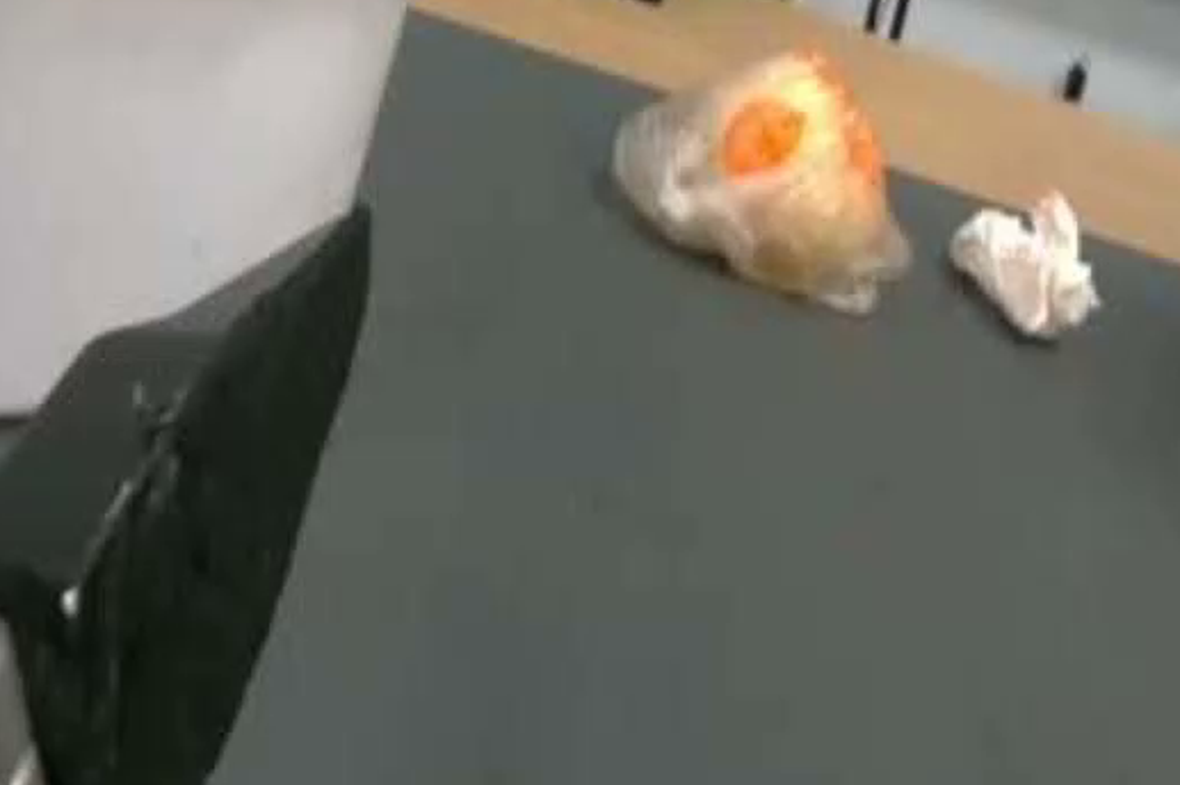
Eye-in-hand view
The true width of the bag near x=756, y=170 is 78 mm.
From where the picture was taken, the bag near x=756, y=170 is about 388 mm away.
